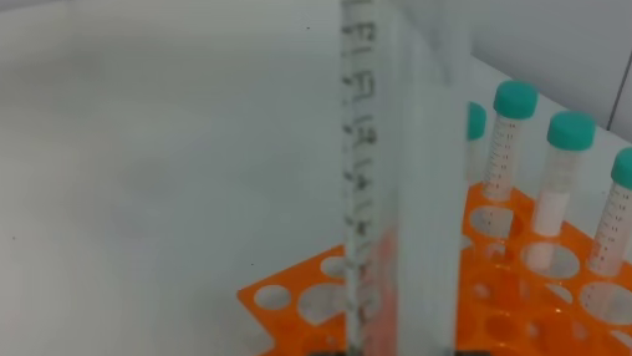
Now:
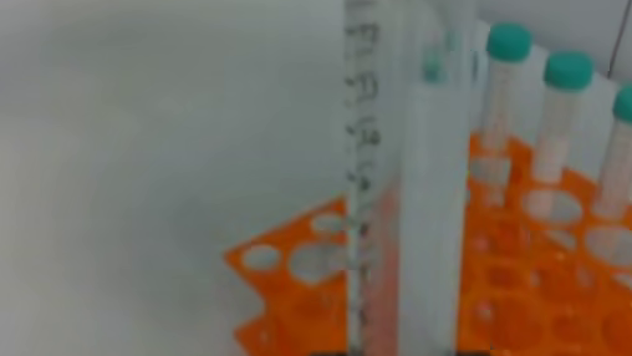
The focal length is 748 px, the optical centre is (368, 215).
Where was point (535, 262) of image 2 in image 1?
[533, 313]
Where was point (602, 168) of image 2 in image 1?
[599, 226]
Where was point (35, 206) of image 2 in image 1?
[49, 229]
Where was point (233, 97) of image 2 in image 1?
[244, 131]
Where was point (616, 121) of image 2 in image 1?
[614, 183]
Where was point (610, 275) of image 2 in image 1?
[604, 331]
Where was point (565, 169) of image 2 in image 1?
[564, 224]
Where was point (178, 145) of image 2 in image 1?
[190, 175]
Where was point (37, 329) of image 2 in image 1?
[47, 352]
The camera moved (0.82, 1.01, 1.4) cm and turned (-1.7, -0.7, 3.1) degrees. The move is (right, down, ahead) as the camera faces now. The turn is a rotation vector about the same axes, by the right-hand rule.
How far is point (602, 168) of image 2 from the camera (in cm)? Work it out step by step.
Same point in image 1: (599, 226)
Lens distortion: small
With the camera's turn undone = (599, 226) rotated by (1.7, 0.7, -3.1) degrees = (609, 191)
Disparity in y = 191 - 168 = 23 px
Pixels from centre = 191 - 215 = -24 px
Depth = (focal length * move down - pixels from centre * move ahead) / disparity = (748 * 1.01 - (-24) * 1.4) / 23 = (755.48 - (-33.6)) / 23 = 789.08 / 23 = 34.3 cm
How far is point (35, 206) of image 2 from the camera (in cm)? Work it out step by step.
Same point in image 1: (49, 229)
Lens distortion: small
With the camera's turn undone = (49, 229) rotated by (1.7, 0.7, -3.1) degrees = (60, 224)
Disparity in x = 60 - 35 = 25 px
Pixels from centre = 60 - 368 = -308 px
Depth = (focal length * move right - pixels from centre * move ahead) / disparity = (748 * 0.82 - (-308) * 1.4) / 25 = (613.36 - (-431.2)) / 25 = 1044.56 / 25 = 41.8 cm
